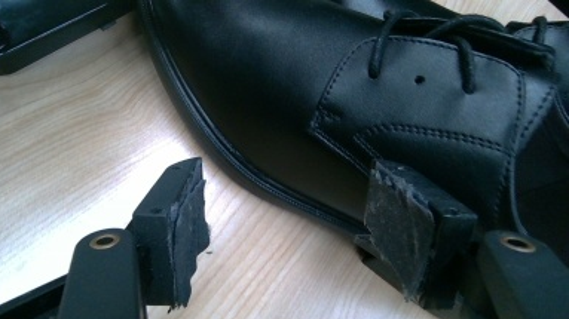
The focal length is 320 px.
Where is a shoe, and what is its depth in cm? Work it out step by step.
Pixel: (318, 88)
Opposite edges: (195, 123), (543, 123)
Size in pixels = 543 - 195 = 348 px
Actual size ~ 14.8 cm
Distance from the camera = focal length * actual size / size in pixels = 320 * 14.8 / 348 = 13.6 cm
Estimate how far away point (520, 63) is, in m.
0.12
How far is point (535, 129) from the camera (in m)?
0.12
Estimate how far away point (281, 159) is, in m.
0.16
